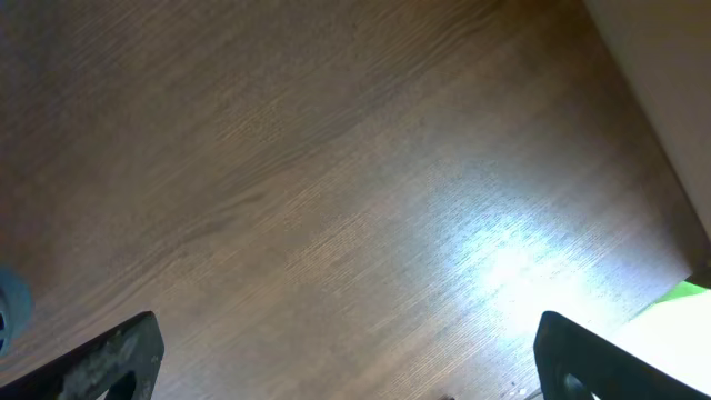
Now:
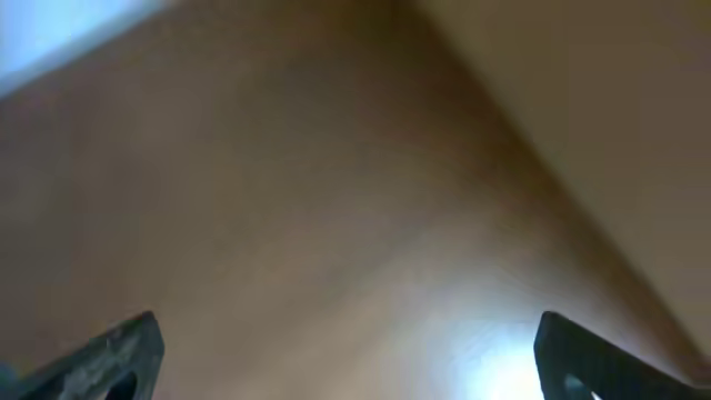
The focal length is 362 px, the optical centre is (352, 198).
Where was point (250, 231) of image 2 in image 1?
[201, 63]
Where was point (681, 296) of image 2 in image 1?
[698, 142]
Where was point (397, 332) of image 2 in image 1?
[378, 181]
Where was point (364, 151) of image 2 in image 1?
out of view
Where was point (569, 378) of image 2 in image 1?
on the gripper
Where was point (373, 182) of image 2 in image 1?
[353, 0]
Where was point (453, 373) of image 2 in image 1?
[437, 223]
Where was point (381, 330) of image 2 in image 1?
[360, 179]
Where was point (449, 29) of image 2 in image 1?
out of view
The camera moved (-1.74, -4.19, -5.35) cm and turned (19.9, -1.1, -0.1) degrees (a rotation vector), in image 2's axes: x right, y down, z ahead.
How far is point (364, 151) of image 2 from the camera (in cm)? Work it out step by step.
Match in image 1: out of view, so can't triangulate
Estimated depth ≈ 44.4 cm
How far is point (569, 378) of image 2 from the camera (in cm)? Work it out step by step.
Match in image 1: it moves with the camera, so can't triangulate
Estimated depth ≈ 8.1 cm
